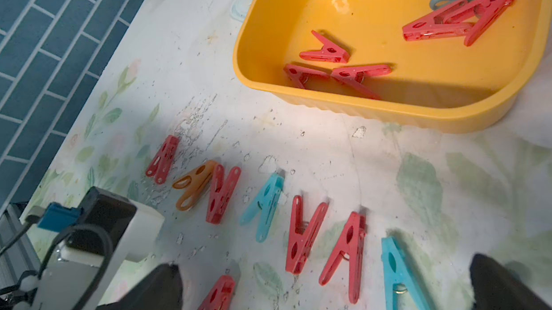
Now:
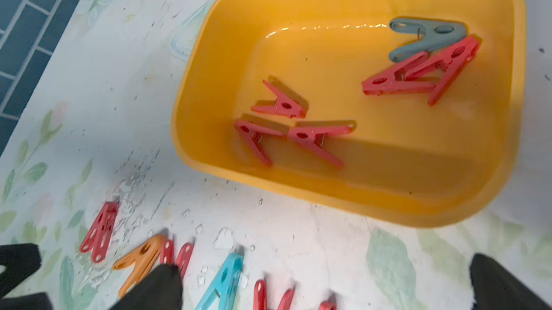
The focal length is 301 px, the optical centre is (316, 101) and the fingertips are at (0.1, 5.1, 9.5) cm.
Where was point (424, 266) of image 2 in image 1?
[451, 185]
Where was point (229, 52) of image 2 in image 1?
[283, 5]
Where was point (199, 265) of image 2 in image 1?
[245, 186]
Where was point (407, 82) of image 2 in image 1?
[445, 24]
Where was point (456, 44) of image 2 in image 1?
out of view
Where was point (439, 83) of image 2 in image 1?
[476, 25]
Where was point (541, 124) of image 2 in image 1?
out of view
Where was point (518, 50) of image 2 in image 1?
out of view
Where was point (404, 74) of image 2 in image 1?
[443, 19]
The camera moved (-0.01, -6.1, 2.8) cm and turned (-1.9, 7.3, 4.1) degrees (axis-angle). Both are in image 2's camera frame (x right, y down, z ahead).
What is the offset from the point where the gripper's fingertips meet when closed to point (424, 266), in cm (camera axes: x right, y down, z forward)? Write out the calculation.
In image 1: (451, 185)
Lens distortion: small
Without the rotation = (451, 185) rotated by (1.9, -7.3, -4.1) degrees = (411, 163)
Parallax in y = 163 - 266 = -103 px
Pixels from centre = 163 - 101 = 62 px
Depth = (focal length * move down - pixels from centre * move ahead) / parallax = (301 * (-6.1) - 62 * 2.8) / (-103) = (-1836.1 - 173.6) / (-103) = -2009.7 / (-103) = 19.5 cm
Right of the camera ~ 7.0 cm
Down from the camera ~ 10.0 cm
From the fingertips = (right, down, depth) - fingertips = (7.0, 10.0, 19.5) - (0.1, 5.1, 9.5) = (6.9, 4.9, 10.0) cm
Is that point where the fingertips would close? no
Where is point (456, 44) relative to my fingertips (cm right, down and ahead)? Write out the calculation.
In image 1: out of view, so can't triangulate
Depth ~ 23.0 cm
Right of the camera ~ 10.7 cm
Down from the camera ~ -4.1 cm
From the fingertips = (right, down, depth) - fingertips = (10.7, -4.1, 23.0) - (0.1, 5.1, 9.5) = (10.6, -9.2, 13.5) cm
Is that point where the fingertips would close? no
